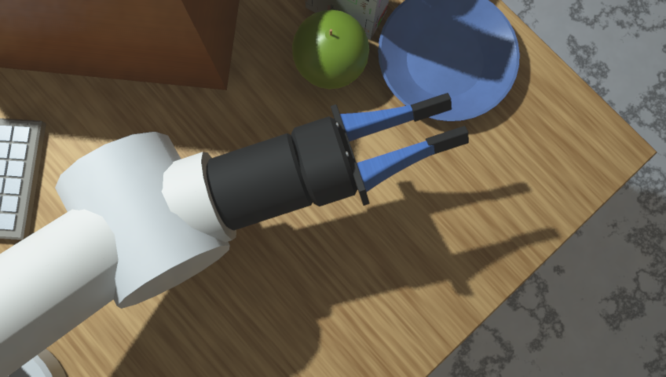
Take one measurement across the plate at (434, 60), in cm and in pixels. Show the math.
Real size ≈ 15.4 cm
Opposite edges: (378, 60), (518, 60)
Apparent size = 518 − 378 = 140 px
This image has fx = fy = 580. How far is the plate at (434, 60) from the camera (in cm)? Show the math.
Distance from the camera = focal length × real size ÷ apparent size = 580 × 15.4 ÷ 140 = 63.8 cm
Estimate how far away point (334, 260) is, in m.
0.622
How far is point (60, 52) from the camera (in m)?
0.589
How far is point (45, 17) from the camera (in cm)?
50.9
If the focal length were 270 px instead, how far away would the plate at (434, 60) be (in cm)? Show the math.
Distance from the camera = focal length × real size ÷ apparent size = 270 × 15.4 ÷ 140 = 29.7 cm
